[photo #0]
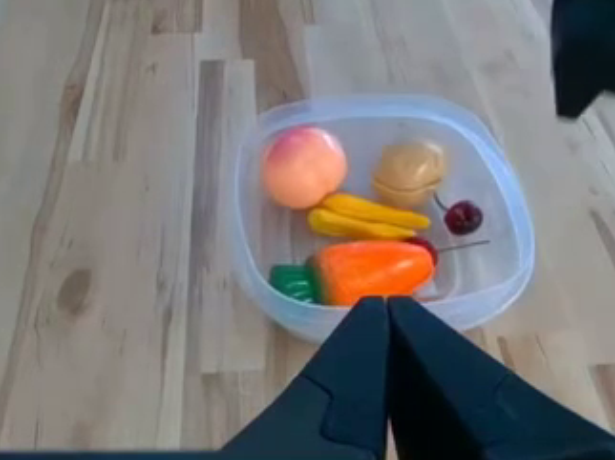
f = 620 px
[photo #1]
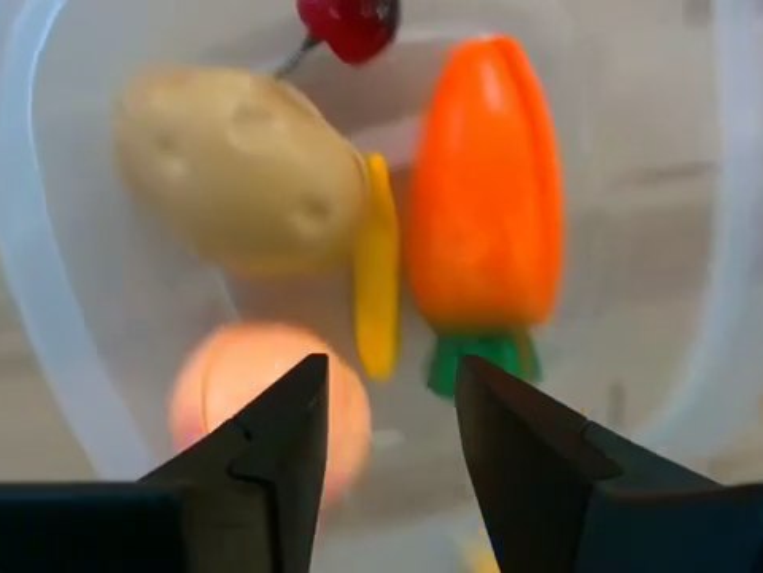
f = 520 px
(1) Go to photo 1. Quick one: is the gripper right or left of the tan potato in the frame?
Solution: Right
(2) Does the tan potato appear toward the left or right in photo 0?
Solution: Right
